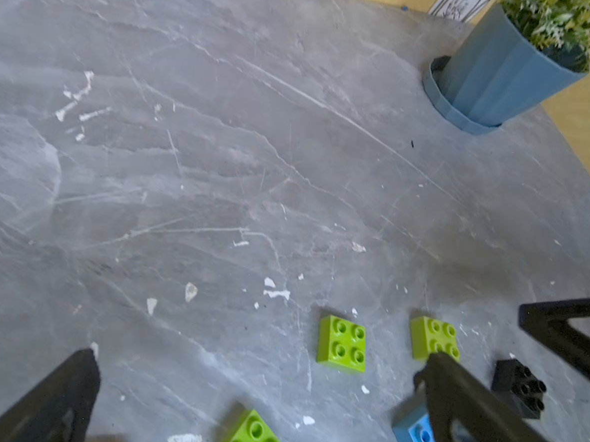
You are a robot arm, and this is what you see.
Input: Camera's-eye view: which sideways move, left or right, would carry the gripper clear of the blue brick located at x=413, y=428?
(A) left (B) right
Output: (A) left
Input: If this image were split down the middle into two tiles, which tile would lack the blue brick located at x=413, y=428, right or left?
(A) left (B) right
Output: (A) left
